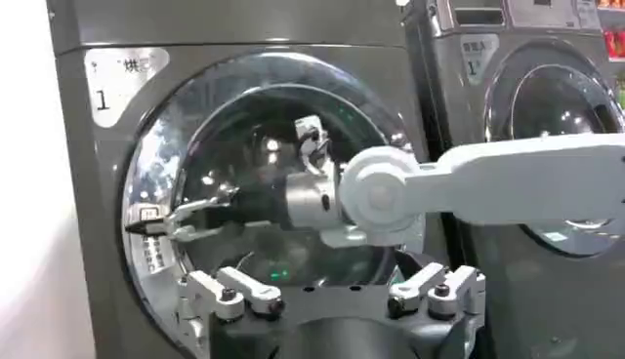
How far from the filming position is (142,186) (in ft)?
1.577

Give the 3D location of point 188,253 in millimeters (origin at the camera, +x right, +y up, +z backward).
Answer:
(-209, -117, -540)

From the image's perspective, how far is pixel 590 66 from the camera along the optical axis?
0.945m

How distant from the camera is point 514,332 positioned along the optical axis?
2.270ft

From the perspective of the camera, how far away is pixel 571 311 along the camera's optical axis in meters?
0.750

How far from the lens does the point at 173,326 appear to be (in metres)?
0.481

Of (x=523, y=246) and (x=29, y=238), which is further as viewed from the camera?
(x=29, y=238)

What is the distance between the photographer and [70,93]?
1.615 ft

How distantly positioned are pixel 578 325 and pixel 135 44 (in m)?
1.086

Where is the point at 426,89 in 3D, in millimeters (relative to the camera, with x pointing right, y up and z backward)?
(272, 227, -774)

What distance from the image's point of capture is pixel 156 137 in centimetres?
48.9

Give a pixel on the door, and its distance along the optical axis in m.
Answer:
[245, 127], 0.575 m

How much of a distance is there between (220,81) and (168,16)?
143 mm

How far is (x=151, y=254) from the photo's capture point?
48.4 cm

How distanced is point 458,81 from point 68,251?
1.324m

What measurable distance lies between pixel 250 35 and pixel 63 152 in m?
0.950

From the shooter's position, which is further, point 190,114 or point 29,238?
point 29,238
